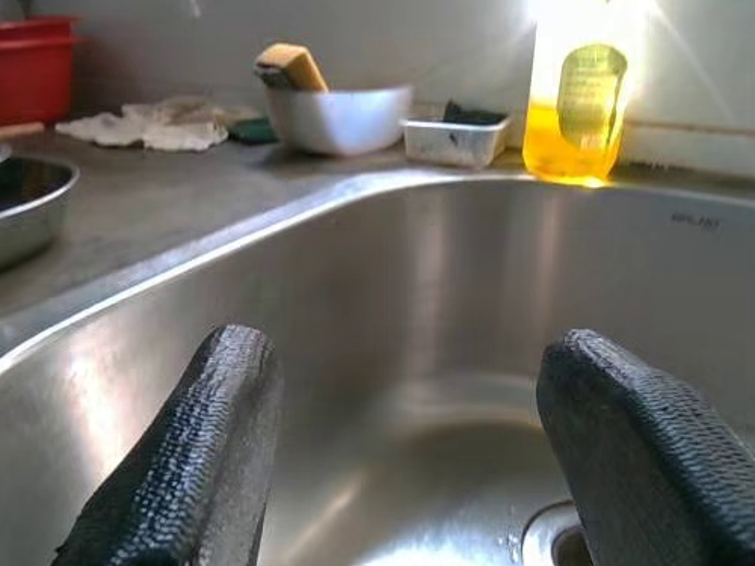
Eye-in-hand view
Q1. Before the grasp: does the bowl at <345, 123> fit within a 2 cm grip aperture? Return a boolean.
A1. False

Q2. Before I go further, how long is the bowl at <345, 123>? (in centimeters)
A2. 10.8

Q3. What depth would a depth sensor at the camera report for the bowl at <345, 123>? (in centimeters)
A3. 48.0

